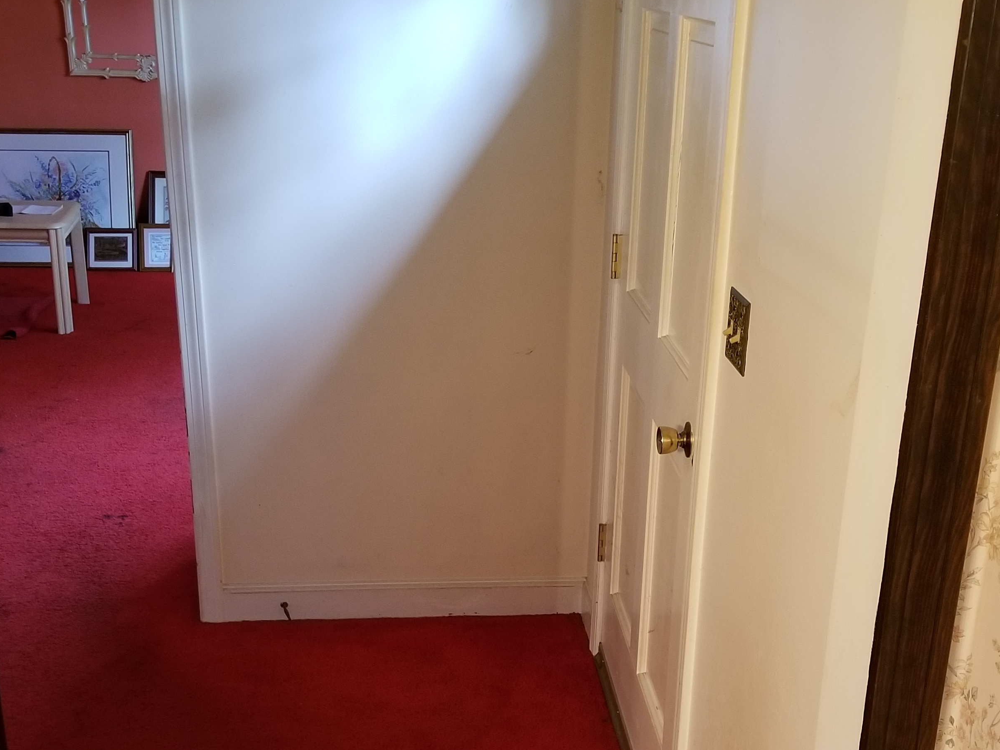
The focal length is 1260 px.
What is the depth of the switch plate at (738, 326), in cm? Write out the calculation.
Opposite edges: (733, 286), (743, 375)
Real size ≈ 13.7 cm
Size in the image = √((743 − 733)² + (375 − 286)²) = 90 px
Distance = focal length × real size ÷ size in the image = 1260 × 13.7 ÷ 90 = 191.8 cm
